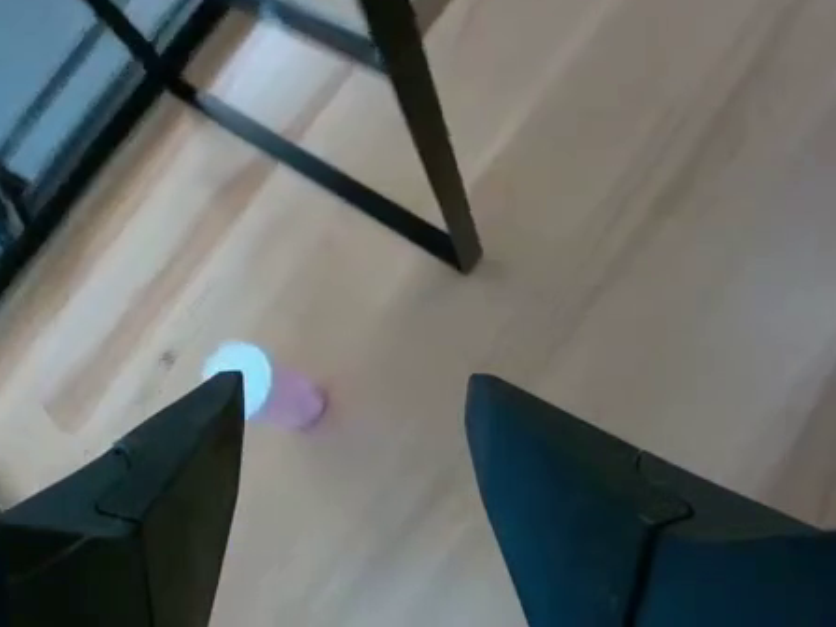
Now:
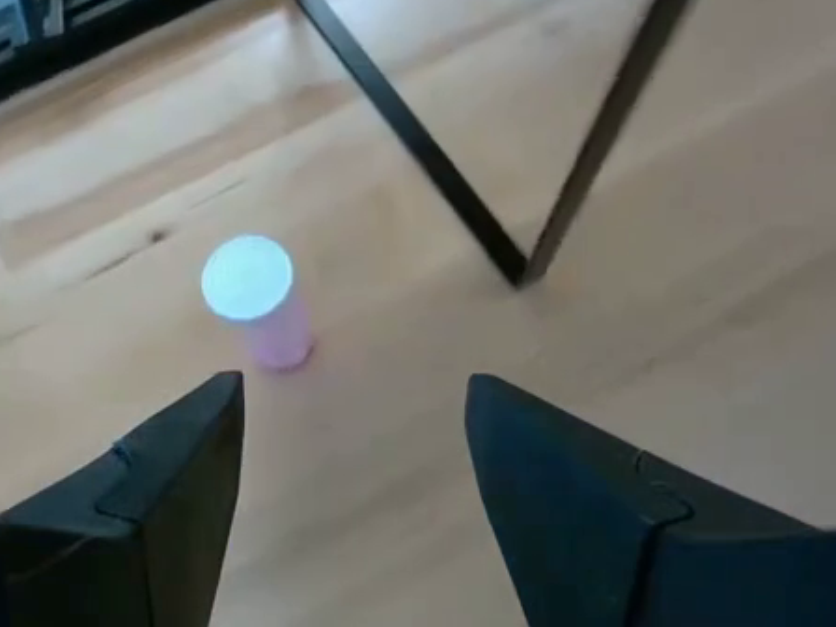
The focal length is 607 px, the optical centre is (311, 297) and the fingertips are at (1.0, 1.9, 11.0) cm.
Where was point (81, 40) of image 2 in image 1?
[42, 225]
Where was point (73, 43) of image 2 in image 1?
[38, 231]
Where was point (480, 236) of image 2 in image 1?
[419, 240]
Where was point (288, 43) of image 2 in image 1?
[202, 147]
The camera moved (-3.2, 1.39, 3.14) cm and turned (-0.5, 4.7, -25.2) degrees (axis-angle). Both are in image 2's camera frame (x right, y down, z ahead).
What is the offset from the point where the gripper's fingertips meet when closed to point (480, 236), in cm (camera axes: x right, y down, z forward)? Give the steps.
Same point in image 1: (419, 240)
Lens distortion: small
With the camera's turn undone = (419, 240) rotated by (0.5, -4.7, 25.2) degrees = (385, 276)
Shift in x = 385 - 480 = -95 px
Pixels from centre = 385 - 311 = 74 px
Depth = (focal length × move right - pixels from centre × move ahead) / shift = (607 × (-3.2) - 74 × 3.14) / (-95) = (-1942.4 - 232.36) / (-95) = -2174.76 / (-95) = 22.9 cm
Right of the camera = (x - centre x) × depth / focal length = (480 - 311) × 22.9 / 607 = 6.4 cm
Down from the camera = (y - centre y) × depth / focal length = (236 - 297) × 22.9 / 607 = -2.3 cm
Offset = (right, down, depth) - fingertips = (6.4, -2.3, 22.9) - (1.0, 1.9, 11.0) = (5.4, -4.2, 11.9) cm
Between the fingers? no
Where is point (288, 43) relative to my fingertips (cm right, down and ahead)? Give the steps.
Same point in image 1: (202, 147)
Lens distortion: small
With the camera's turn undone = (202, 147) rotated by (0.5, -4.7, 25.2) degrees = (228, 96)
Shift in x = 228 - 288 = -60 px
Pixels from centre = 228 - 311 = -83 px
Depth = (focal length × move right - pixels from centre × move ahead) / shift = (607 × (-3.2) - (-83) × 3.14) / (-60) = (-1942.4 - (-260.62)) / (-60) = -1681.78 / (-60) = 28.0 cm
Right of the camera = (x - centre x) × depth / focal length = (288 - 311) × 28.0 / 607 = -1.1 cm
Down from the camera = (y - centre y) × depth / focal length = (43 - 297) × 28.0 / 607 = -11.7 cm
Offset = (right, down, depth) - fingertips = (-1.1, -11.7, 28.0) - (1.0, 1.9, 11.0) = (-2.1, -13.6, 17.0) cm
Between the fingers? no
